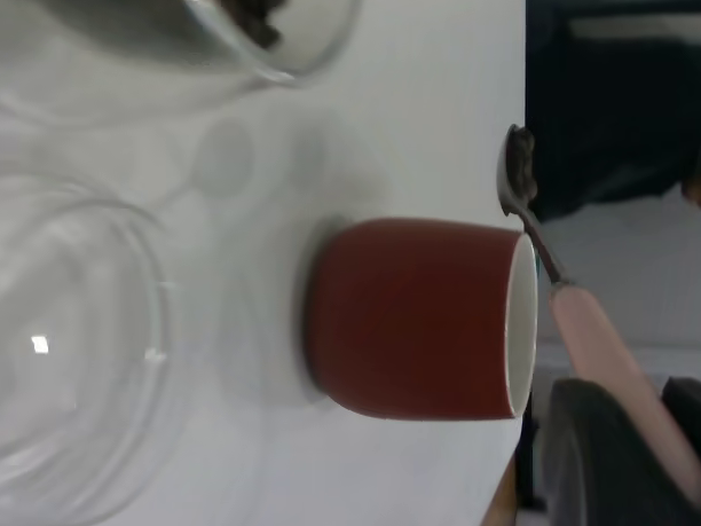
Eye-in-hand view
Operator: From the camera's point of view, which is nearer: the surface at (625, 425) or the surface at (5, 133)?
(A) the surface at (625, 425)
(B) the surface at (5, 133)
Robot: A
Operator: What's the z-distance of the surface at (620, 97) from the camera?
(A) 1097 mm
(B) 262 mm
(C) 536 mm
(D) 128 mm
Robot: A
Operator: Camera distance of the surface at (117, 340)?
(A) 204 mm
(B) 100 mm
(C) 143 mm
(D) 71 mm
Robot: A
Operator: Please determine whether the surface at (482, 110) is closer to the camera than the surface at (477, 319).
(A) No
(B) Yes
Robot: A
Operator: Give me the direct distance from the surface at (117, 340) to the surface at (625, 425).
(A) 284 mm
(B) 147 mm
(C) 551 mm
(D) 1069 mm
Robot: B
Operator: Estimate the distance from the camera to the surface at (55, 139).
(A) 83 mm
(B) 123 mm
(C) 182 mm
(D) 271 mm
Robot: C
